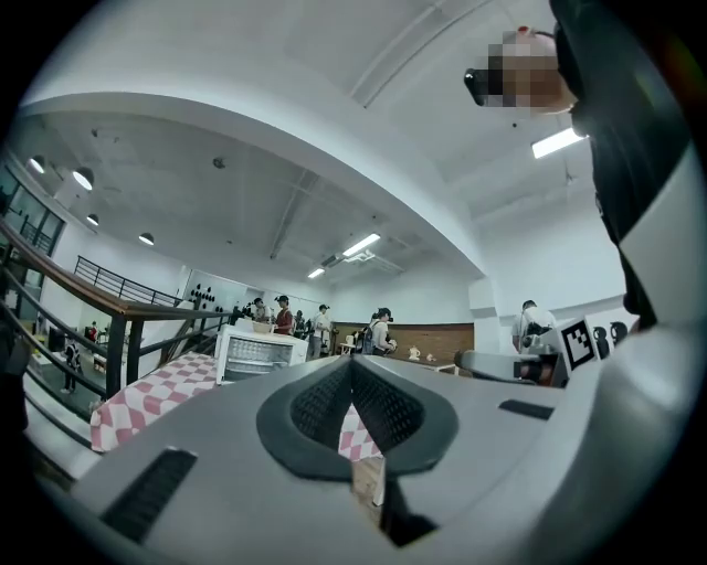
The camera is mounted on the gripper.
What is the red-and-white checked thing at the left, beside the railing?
It looks like a checked tablecloth.
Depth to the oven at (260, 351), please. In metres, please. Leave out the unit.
0.91
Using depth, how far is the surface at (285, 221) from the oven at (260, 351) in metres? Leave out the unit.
3.76
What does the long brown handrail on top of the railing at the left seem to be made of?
The handrail looks like it is made of wood.
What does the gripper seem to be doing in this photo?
Gripping a small light-brown object
